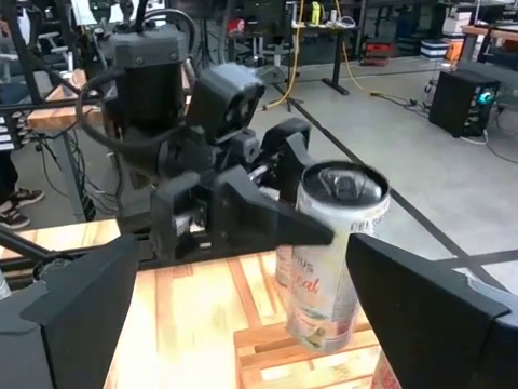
Prompt: how much left or right till im lined up with the can at column 342, row 188
A: right: 6.9 centimeters
B: left: 6.9 centimeters
Response: A

Prompt: Measured only along the gripper's pointing direction, how far away from the fingertips is the can at column 342, row 188?
A: 5.9 centimeters
B: 11.4 centimeters
Response: B

